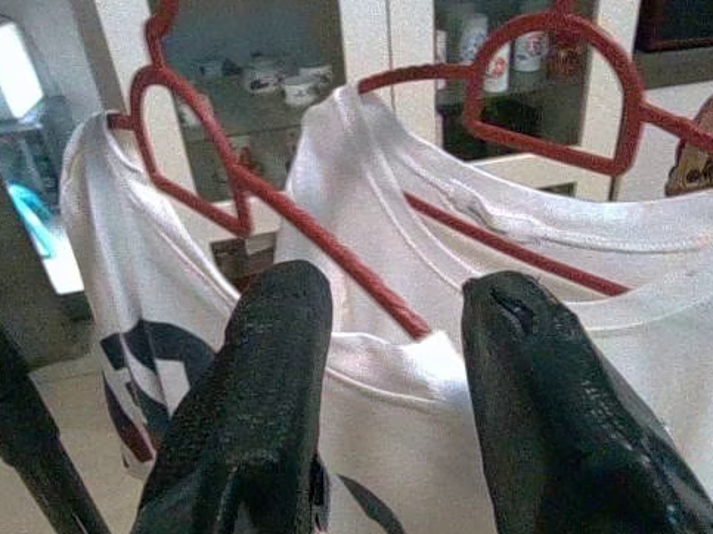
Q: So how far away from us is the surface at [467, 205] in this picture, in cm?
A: That's 29.6 cm.
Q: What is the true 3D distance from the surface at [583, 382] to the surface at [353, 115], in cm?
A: About 25.9 cm.
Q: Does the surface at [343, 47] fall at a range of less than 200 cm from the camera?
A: Yes.
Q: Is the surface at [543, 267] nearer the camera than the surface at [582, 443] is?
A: No.
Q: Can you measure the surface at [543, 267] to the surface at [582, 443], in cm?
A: Looks like 23.2 cm.
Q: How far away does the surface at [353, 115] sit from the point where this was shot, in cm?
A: I'd say 30.9 cm.
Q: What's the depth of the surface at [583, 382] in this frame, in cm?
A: That's 6.8 cm.
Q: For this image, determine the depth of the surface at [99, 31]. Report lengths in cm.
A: It's 76.2 cm away.
